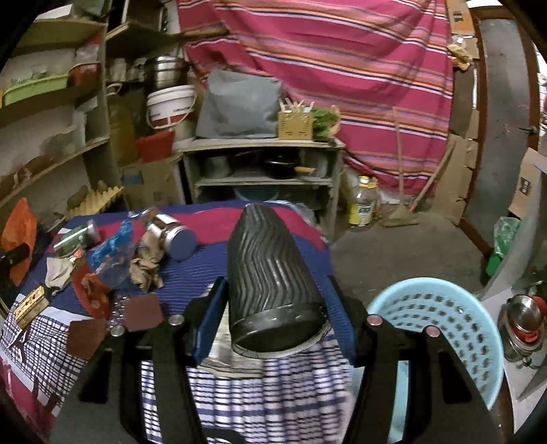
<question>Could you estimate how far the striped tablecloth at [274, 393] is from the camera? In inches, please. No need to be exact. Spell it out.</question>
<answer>Six inches.</answer>
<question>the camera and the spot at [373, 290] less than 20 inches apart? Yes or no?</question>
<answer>No.</answer>
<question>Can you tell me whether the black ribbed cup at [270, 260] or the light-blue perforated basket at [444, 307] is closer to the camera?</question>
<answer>The black ribbed cup.</answer>
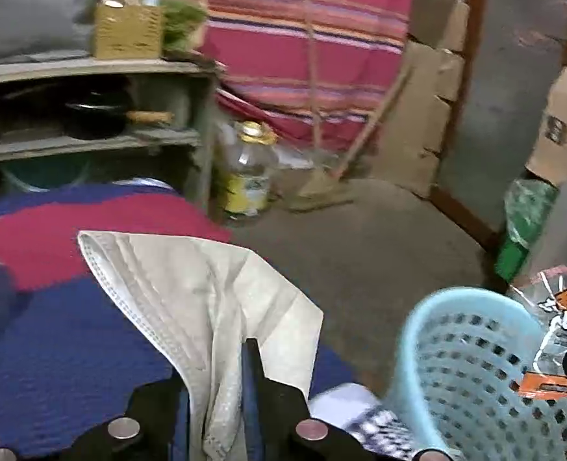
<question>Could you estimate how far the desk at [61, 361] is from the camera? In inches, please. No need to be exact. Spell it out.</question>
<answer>Nine inches.</answer>
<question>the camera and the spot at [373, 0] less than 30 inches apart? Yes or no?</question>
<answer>No.</answer>
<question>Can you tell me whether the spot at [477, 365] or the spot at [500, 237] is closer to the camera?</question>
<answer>The spot at [477, 365].</answer>
